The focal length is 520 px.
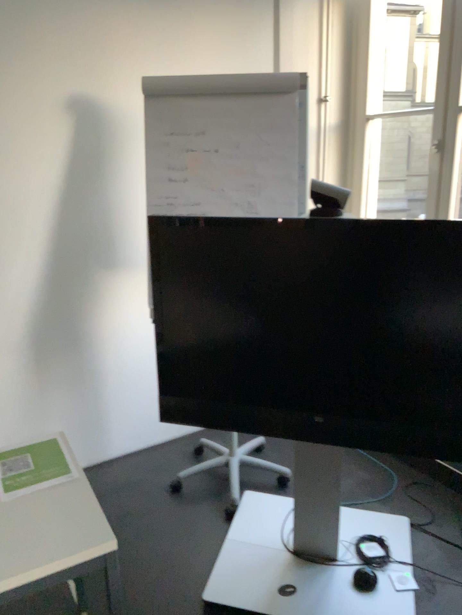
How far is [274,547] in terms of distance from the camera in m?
2.13

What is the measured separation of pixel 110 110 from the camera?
8.07 ft

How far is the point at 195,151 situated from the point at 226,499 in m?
1.64

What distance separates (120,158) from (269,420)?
1468 millimetres

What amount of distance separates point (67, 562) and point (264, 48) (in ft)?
8.53

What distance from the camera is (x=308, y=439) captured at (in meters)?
1.94

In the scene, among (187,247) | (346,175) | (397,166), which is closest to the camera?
(187,247)

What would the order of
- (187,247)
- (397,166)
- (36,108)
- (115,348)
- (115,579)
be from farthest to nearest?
(397,166), (115,348), (36,108), (187,247), (115,579)

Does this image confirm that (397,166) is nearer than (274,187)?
No

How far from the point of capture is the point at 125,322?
2.76m

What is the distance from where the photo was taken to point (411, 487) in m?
2.55

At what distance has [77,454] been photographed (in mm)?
2793

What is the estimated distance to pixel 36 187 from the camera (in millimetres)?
2342

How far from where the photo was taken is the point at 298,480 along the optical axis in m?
2.04

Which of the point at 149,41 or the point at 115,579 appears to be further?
the point at 149,41

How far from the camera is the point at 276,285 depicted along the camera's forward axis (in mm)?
1827

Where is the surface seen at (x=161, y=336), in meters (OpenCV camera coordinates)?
(-0.27, 0.14, 2.02)

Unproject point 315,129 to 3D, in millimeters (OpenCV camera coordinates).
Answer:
(503, -1012, 3051)

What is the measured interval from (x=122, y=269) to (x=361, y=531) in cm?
168

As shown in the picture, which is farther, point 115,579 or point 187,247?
point 187,247

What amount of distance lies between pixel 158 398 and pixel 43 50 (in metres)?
1.58

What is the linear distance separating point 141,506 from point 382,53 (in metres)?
2.97

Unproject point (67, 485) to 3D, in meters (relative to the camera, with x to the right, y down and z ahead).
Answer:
(-0.45, 0.51, 1.42)
